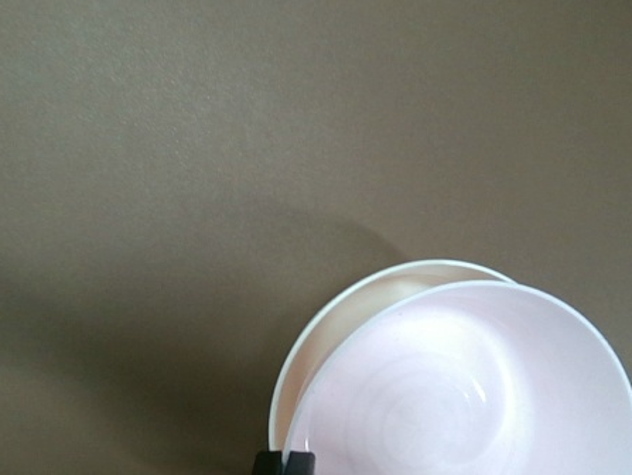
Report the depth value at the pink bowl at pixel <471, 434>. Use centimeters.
21.1
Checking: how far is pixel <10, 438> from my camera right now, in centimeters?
20.9
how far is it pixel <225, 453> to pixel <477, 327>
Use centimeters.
11.6
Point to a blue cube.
no blue cube visible
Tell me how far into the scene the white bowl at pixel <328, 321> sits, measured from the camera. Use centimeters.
21.2
